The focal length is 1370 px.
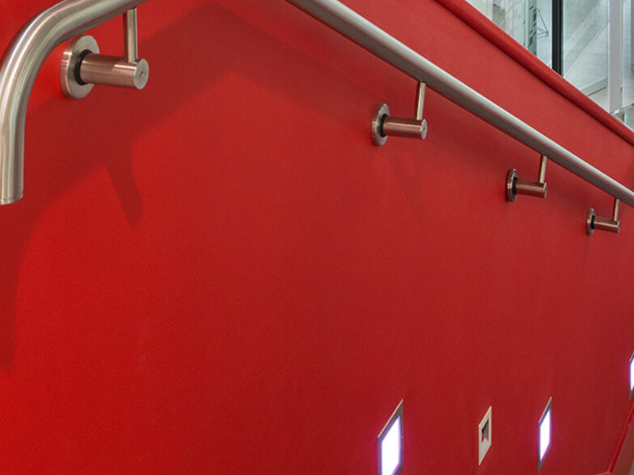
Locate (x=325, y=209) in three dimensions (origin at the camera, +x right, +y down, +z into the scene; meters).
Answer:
(0.01, -0.05, 2.20)

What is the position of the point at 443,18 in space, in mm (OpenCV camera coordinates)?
(242, -419, 2601)

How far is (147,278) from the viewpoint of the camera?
169 cm

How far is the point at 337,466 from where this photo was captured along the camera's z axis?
7.88 ft

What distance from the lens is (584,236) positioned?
4357mm

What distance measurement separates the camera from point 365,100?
2.36m

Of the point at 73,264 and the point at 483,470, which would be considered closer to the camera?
the point at 73,264

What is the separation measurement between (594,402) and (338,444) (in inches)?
98.2

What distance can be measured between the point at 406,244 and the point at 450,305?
36 centimetres

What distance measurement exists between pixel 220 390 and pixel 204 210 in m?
0.27

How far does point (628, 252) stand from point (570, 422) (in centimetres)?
107

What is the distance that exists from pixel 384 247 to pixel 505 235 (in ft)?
3.07

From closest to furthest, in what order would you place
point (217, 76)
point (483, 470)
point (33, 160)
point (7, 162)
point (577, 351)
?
1. point (7, 162)
2. point (33, 160)
3. point (217, 76)
4. point (483, 470)
5. point (577, 351)

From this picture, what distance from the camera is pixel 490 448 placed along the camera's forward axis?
11.4ft

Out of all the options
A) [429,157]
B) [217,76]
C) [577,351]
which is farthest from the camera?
[577,351]

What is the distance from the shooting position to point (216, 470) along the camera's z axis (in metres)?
1.96

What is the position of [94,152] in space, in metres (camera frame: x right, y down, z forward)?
(-0.25, -0.10, 1.54)

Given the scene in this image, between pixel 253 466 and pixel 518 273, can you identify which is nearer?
pixel 253 466

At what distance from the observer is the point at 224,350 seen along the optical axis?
1919 mm

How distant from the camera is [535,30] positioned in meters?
15.1

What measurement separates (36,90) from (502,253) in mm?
2086

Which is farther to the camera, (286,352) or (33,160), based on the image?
(286,352)

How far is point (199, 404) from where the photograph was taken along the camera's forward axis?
6.14 feet
